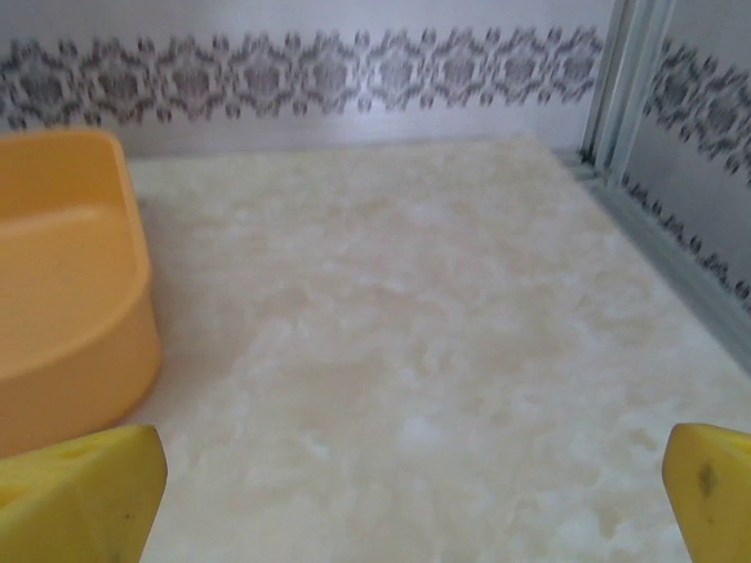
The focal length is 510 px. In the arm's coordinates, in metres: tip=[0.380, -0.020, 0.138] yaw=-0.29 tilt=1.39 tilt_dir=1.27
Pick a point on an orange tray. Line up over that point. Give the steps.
Orange tray: pixel (67, 327)
Where the gripper would land: below the image
Gap right in the image ~ -0.197 m
Gap up in the image ~ 0.158 m
Image right, in the arm's axes = (cos(yaw), sin(yaw)) = (cos(-0.29), sin(-0.29)) = (0.958, -0.286)
Image up, in the arm's axes = (-sin(yaw), cos(yaw)) = (0.286, 0.958)
Move = gap right * image right + gap up * image up = -0.197 * (0.958, -0.286) + 0.158 * (0.286, 0.958) = (-0.144, 0.208) m
New position = tip + move = (0.380, -0.020) + (-0.144, 0.208) = (0.236, 0.188) m
Length of the move = sqrt((-0.144)**2 + 0.208**2) = 0.253 m
Already lined up (within 0.02 m)? 0.253 >= 0.02, so no
